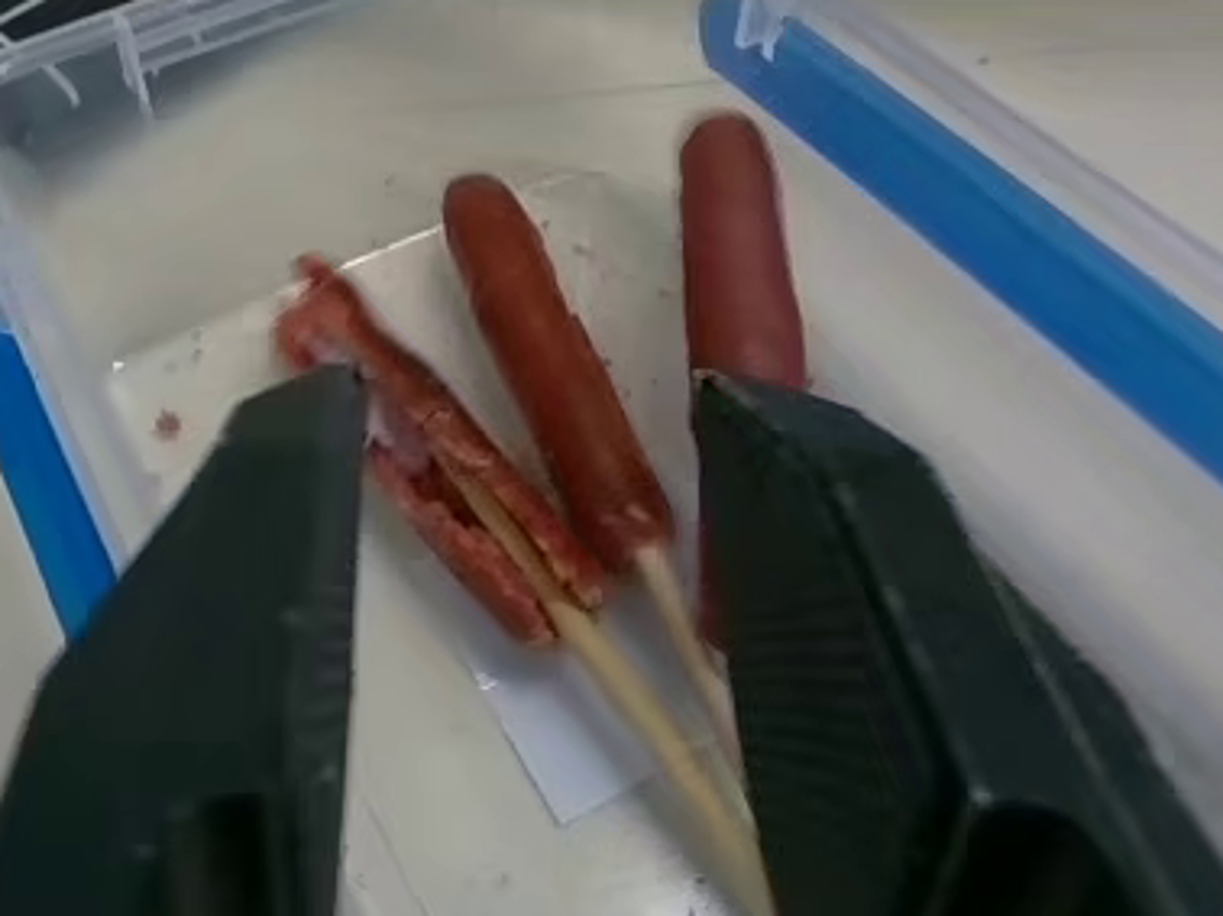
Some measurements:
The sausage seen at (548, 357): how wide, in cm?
1.5 cm.
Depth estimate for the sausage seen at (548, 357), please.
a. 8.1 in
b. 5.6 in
a
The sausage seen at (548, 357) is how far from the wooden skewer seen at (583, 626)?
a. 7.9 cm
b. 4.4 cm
b
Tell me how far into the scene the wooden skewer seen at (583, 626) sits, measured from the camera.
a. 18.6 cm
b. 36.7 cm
a
